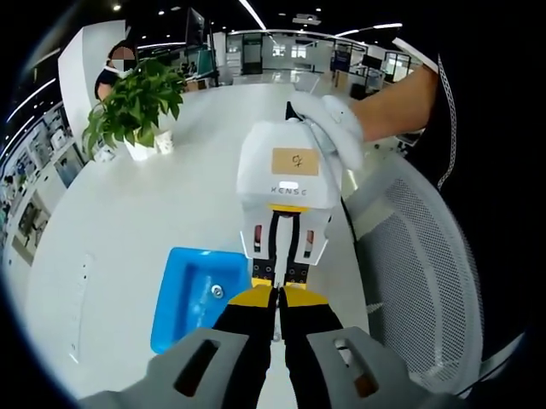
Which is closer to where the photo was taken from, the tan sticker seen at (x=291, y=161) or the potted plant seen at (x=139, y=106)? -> The tan sticker.
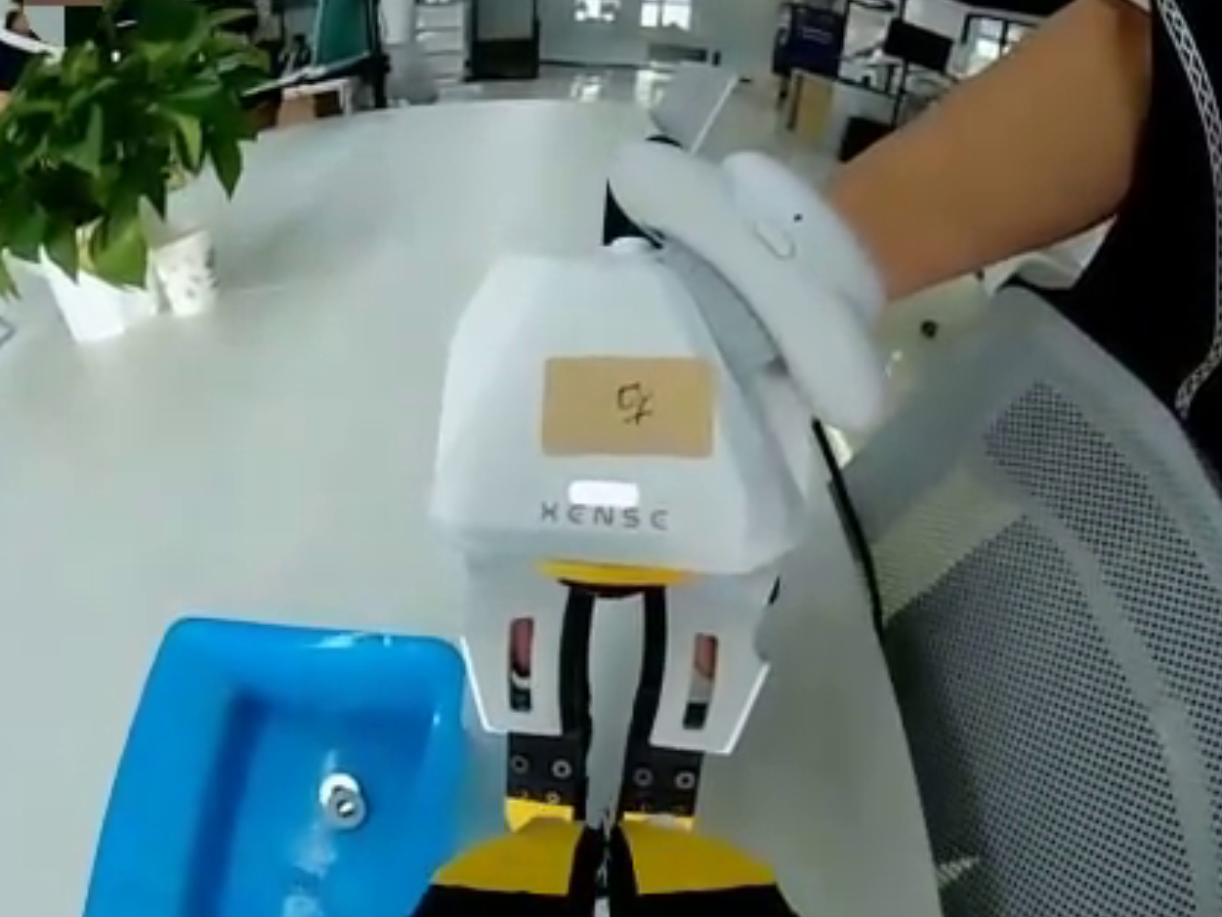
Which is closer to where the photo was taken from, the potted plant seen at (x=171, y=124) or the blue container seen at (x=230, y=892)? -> The blue container.
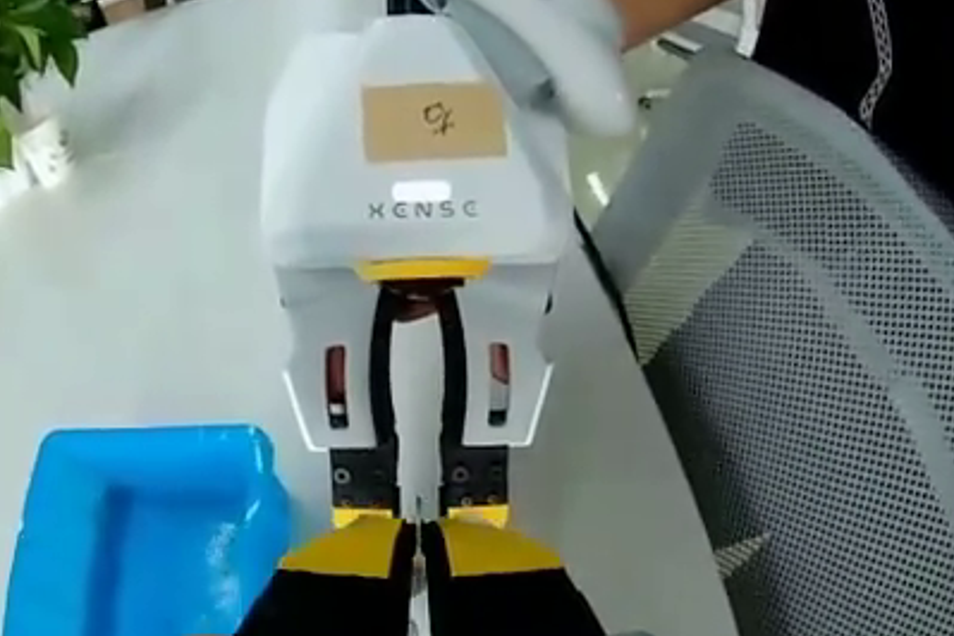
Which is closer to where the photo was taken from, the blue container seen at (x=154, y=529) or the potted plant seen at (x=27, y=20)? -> The blue container.
